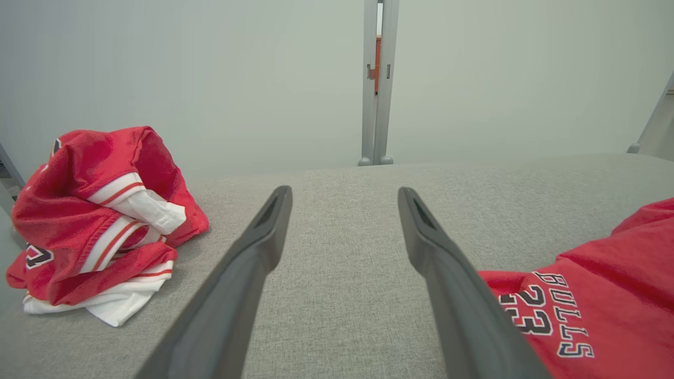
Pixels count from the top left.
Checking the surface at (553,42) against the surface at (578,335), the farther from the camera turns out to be the surface at (553,42).
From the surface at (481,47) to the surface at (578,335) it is 70.4 cm.
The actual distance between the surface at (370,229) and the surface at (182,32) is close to 62.2 cm.
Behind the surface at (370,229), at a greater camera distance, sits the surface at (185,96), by 34.1 cm.
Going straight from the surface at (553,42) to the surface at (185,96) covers 98.2 cm.
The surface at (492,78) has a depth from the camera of 70.3 cm.
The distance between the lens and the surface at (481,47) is 66.0 cm.
